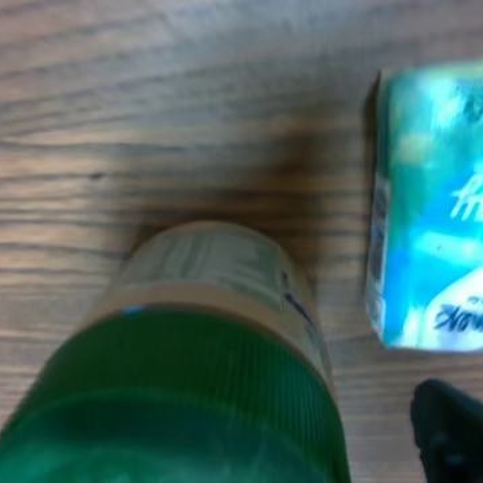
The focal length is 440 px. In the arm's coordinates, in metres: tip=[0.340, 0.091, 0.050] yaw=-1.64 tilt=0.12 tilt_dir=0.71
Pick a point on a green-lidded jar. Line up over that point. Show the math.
Green-lidded jar: pixel (181, 395)
Spot straight below the gripper: (226, 287)
Error right in the image ≈ -0.002 m
Error up in the image ≈ 0.021 m, ignoring height (the point only appears below the landing spot because of the viewpoint)
Image right, in the arm's axes = (cos(yaw), sin(yaw)) = (cos(-1.64), sin(-1.64)) = (-0.069, -0.998)
Image up, in the arm's axes = (-sin(yaw), cos(yaw)) = (0.998, -0.069)
Move = error right × image right + error up × image up = -0.002 × (-0.069, -0.998) + 0.021 × (0.998, -0.069) = (0.021, 0.001) m
Goal = tip + move = (0.340, 0.091) + (0.021, 0.001) = (0.361, 0.092) m
Distance to move = √(0.021² + 0.001²) = 0.021 m
Lined up before moving (within 0.02 m)? 0.021 ≥ 0.02, so no
